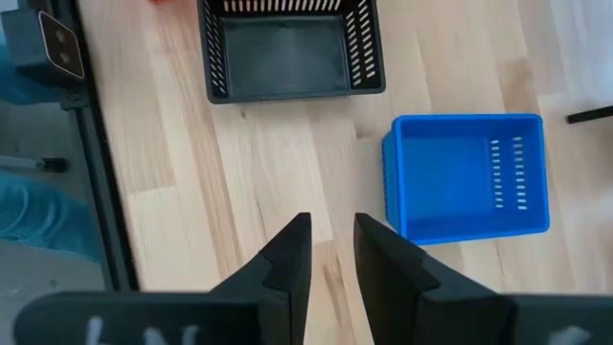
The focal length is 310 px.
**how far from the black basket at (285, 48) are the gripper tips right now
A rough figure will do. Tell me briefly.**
I'd put it at 258 millimetres.

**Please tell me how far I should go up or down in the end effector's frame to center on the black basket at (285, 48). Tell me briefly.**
The gripper should go 64 millimetres up.

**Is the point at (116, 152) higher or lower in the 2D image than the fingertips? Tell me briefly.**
The point at (116, 152) is higher in the 2D image.

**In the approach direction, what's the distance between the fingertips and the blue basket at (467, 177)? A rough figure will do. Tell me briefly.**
It's 233 millimetres.

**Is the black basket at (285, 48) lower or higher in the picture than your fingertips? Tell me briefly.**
The black basket at (285, 48) is higher in the picture.

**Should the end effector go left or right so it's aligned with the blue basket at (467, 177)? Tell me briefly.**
Right for the blue basket at (467, 177).

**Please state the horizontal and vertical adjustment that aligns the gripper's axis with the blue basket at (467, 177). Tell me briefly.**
Shift 174 millimetres right and 72 millimetres down.

